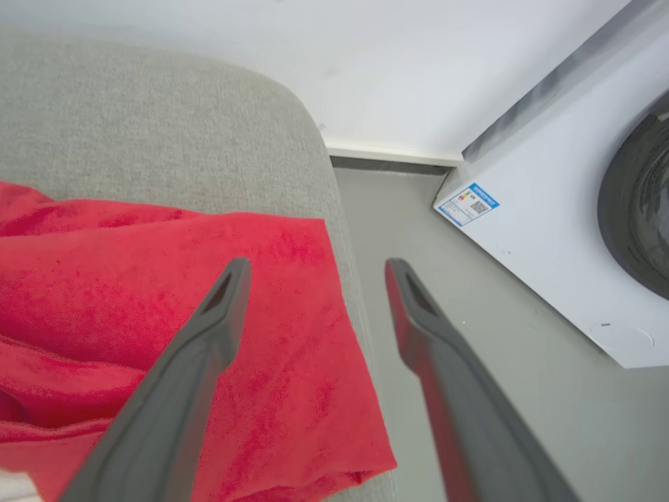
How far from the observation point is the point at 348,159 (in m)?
0.736

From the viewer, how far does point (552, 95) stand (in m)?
0.612

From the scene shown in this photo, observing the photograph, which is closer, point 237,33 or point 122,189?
point 122,189

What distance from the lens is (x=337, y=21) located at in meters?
0.431

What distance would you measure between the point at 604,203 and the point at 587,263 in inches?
7.49

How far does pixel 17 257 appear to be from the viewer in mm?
123

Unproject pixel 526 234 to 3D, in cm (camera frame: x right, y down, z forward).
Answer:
(43.8, -3.9, 80.1)

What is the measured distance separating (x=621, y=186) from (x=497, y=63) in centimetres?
30.3

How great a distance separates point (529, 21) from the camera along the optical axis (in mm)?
500

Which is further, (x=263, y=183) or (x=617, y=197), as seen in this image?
(x=617, y=197)

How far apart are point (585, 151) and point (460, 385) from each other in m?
0.714

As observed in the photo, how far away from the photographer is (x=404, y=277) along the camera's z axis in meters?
0.096

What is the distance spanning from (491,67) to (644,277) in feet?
1.700

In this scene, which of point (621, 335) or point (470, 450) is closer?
point (470, 450)

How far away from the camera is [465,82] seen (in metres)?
0.587

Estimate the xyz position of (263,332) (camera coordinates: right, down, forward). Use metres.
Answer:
(-0.037, 0.041, 0.173)

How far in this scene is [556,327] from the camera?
3.017 ft

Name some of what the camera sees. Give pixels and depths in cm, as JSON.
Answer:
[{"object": "floor", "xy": [426, 230], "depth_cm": 84.9}, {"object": "washing machine", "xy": [566, 243], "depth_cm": 76.9}]
